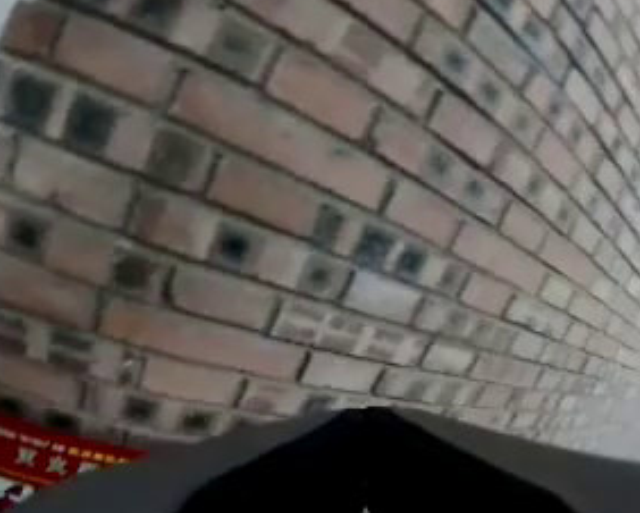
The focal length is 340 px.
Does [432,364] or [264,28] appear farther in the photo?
[432,364]

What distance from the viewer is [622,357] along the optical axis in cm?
80.8

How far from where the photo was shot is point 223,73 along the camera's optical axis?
0.968 ft

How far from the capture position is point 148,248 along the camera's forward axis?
33.1 centimetres

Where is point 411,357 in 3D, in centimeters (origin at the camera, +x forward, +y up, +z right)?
(48.9, -15.3, 13.5)

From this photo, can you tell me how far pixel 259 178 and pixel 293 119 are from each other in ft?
0.223

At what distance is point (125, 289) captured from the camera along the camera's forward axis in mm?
338

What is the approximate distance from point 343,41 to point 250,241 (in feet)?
0.747

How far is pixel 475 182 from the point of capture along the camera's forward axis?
16.42 inches

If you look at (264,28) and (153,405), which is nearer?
(264,28)

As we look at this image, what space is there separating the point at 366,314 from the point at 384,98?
26.3cm

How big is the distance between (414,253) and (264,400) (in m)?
0.276

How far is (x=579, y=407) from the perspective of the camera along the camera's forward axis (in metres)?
0.805

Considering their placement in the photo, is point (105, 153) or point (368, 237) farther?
point (368, 237)

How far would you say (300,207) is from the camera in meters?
0.362

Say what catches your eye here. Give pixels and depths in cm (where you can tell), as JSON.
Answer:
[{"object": "red box", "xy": [14, 491]}, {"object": "brick wall", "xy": [393, 82], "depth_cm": 34.2}]

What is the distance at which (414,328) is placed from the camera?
470 millimetres

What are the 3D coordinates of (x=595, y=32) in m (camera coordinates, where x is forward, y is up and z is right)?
(0.392, 0.372, 0.443)
